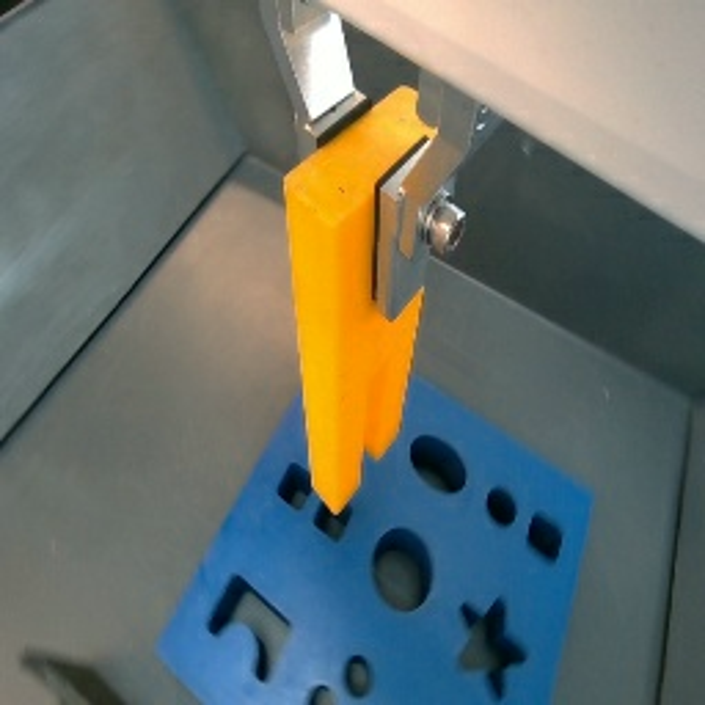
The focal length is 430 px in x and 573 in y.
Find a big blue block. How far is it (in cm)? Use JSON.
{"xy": [494, 535], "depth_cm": 30.9}
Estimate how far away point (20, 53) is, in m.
0.39
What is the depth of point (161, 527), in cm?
35.9
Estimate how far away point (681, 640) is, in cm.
31.3
